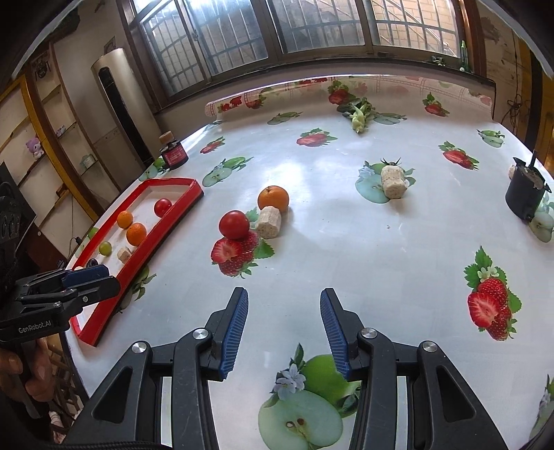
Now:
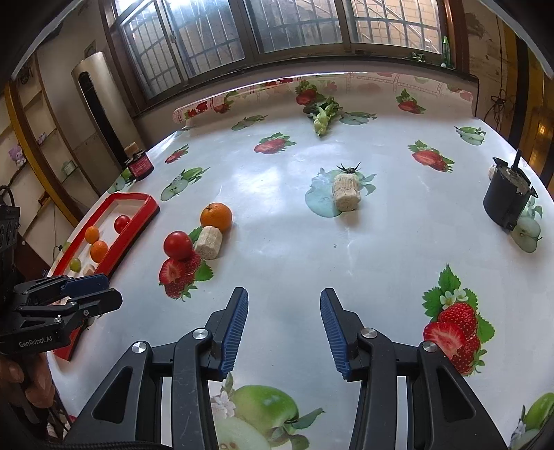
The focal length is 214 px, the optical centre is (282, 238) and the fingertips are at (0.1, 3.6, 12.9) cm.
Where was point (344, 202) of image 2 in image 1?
[393, 190]
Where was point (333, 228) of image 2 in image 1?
[385, 212]
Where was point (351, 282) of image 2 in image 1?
[406, 258]
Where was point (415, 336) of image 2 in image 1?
[462, 304]
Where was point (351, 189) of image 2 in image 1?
[399, 179]
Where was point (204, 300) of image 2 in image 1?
[266, 276]
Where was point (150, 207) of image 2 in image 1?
[194, 191]
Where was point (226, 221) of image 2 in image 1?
[284, 202]
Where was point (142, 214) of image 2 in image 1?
[186, 198]
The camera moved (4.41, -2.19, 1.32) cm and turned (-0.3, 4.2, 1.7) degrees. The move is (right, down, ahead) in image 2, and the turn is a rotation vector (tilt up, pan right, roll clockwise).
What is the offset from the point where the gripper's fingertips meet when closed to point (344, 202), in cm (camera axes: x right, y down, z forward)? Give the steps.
Match in image 1: (393, 190)
Lens distortion: too large to triangulate
Depth by eye ≈ 20.4 cm
Right of the camera ≈ 6.2 cm
Down from the camera ≈ -3.6 cm
Offset = (right, down, depth) - fingertips = (6.2, -3.6, 20.4) - (0.1, 3.6, 12.9) = (6.1, -7.2, 7.5) cm
Would closing now pinch that exact spot? no
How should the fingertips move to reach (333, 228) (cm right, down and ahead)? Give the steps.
Match in image 1: (385, 212)
Lens distortion: too large to triangulate
Depth by eye ≈ 20.4 cm
Right of the camera = (x - centre x) × depth / focal length = (333 - 282) × 20.4 / 214 = 4.9 cm
Down from the camera = (y - centre y) × depth / focal length = (228 - 238) × 20.4 / 214 = -1.0 cm
Offset = (right, down, depth) - fingertips = (4.9, -1.0, 20.4) - (0.1, 3.6, 12.9) = (4.8, -4.6, 7.5) cm
Would closing now pinch that exact spot? no
